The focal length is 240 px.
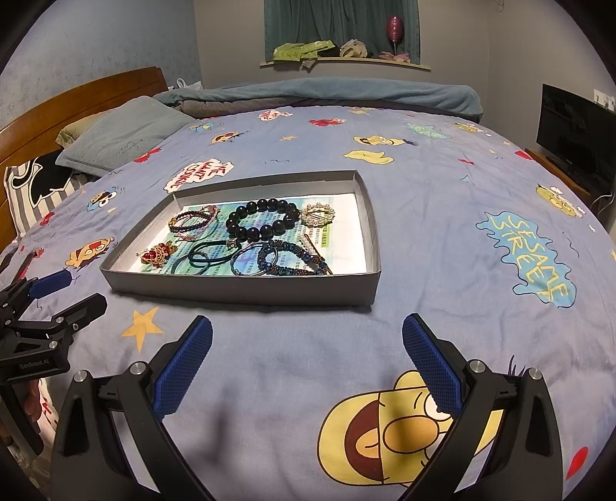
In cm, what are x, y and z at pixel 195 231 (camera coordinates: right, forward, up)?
(-14.6, 29.4, 2.9)

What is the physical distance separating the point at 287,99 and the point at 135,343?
119.9 cm

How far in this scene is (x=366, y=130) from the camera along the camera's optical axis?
0.600 m

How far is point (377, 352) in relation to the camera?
0.148 metres

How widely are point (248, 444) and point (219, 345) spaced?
0.079 metres

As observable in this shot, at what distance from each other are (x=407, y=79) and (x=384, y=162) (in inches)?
82.40

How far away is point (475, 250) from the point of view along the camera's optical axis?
0.691ft

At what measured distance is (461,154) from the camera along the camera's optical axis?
0.442 meters

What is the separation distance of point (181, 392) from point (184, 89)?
5.327ft

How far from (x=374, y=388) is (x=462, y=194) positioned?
0.313 meters

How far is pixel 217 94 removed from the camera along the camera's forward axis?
1.037 meters

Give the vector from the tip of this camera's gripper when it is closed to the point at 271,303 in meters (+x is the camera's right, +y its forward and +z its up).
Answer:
(-0.028, 0.053, -0.003)

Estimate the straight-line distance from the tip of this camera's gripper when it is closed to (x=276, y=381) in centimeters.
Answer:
5.6

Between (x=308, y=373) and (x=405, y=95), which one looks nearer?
(x=308, y=373)

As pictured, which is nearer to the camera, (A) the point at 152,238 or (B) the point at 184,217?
(A) the point at 152,238

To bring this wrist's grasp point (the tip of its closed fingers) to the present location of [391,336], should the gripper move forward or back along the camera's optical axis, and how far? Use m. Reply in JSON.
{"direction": "forward", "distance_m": 0.025}

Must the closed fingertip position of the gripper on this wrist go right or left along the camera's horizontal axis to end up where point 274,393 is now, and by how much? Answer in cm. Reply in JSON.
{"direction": "left", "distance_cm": 2.1}

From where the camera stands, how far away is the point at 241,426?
123mm

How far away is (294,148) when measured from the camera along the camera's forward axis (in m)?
0.513

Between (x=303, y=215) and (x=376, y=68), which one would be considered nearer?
(x=303, y=215)

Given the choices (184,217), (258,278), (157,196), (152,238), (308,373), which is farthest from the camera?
(157,196)

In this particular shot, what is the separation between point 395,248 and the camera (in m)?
0.227

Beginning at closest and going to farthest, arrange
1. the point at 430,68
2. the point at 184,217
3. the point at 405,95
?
the point at 184,217 → the point at 405,95 → the point at 430,68

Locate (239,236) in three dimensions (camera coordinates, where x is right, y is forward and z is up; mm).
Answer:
(-73, 257, 18)

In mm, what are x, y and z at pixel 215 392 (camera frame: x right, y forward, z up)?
(-65, 141, -100)

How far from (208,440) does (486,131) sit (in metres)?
1.163

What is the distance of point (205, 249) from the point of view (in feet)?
0.845
